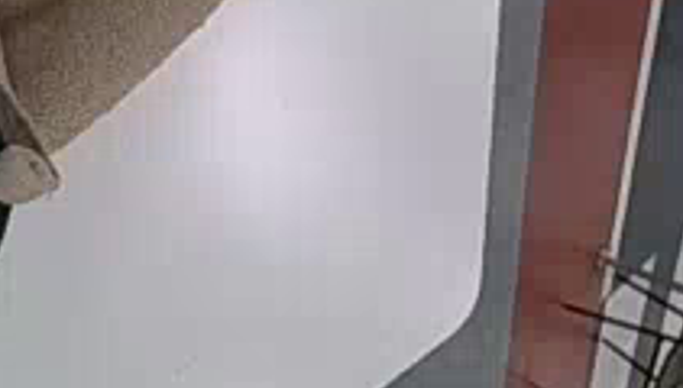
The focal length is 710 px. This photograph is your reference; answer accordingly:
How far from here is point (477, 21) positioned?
1.763 feet

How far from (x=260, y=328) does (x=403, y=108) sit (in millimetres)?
182

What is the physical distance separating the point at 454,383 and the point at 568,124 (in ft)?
3.39

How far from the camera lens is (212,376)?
44.0 centimetres

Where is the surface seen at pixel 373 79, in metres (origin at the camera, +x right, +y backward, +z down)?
(0.020, -0.469, -0.076)

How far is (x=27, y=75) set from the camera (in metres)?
0.27

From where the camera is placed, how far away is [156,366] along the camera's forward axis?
40.2 cm

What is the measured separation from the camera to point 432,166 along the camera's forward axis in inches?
21.78

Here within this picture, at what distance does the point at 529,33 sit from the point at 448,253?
180.4 centimetres

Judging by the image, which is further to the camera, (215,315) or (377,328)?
(377,328)

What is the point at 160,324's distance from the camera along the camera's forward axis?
0.39 m

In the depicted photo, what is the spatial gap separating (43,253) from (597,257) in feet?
10.83

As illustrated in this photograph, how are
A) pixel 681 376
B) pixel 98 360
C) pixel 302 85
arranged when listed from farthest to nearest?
pixel 681 376 > pixel 302 85 > pixel 98 360

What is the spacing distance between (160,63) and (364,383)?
0.35 m

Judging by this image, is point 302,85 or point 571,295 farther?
point 571,295

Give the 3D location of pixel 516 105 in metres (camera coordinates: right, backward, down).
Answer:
(0.550, -2.348, -0.286)

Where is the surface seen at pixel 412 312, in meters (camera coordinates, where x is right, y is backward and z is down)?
(0.057, -0.599, 0.098)

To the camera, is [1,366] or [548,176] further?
[548,176]

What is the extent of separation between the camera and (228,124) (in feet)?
1.27

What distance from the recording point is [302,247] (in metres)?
0.47

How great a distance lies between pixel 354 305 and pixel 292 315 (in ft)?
0.22

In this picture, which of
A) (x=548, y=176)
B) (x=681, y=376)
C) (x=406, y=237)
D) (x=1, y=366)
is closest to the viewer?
(x=1, y=366)

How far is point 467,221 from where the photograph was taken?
61.9 centimetres
